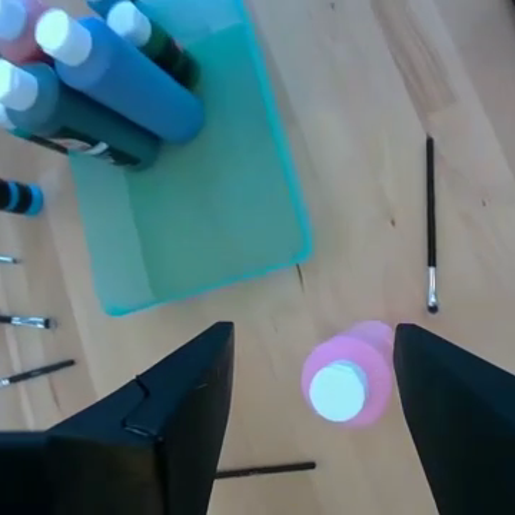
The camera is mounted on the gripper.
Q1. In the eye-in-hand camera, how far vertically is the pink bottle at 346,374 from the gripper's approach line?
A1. Go 7.2 centimetres down.

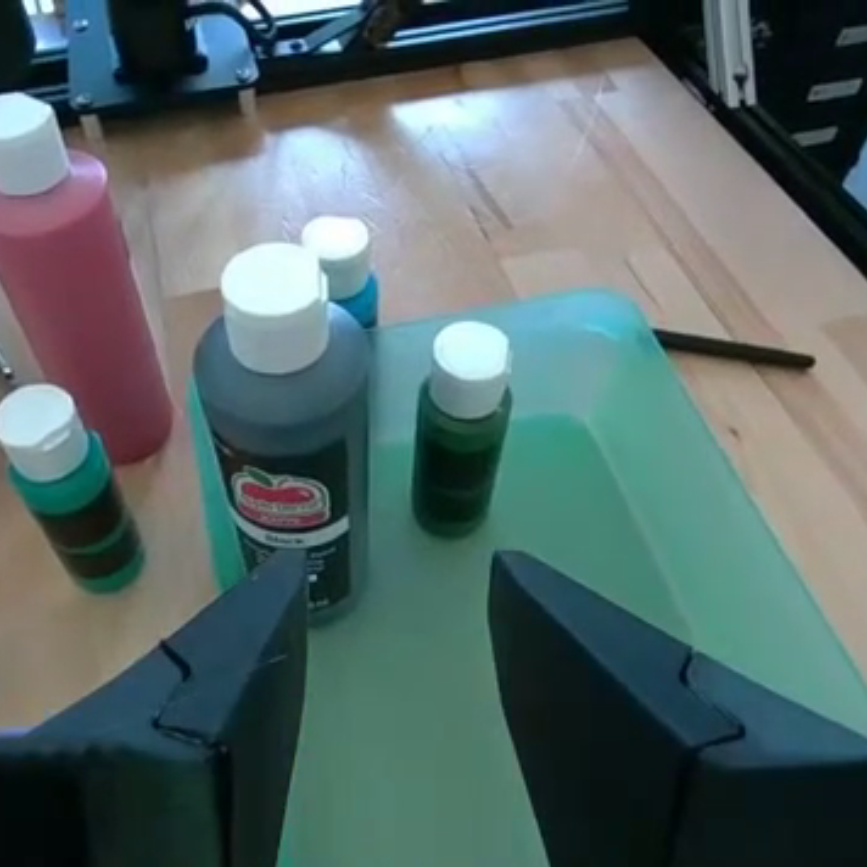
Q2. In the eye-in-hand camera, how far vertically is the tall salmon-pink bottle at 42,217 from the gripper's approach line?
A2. Go 3.8 centimetres up.

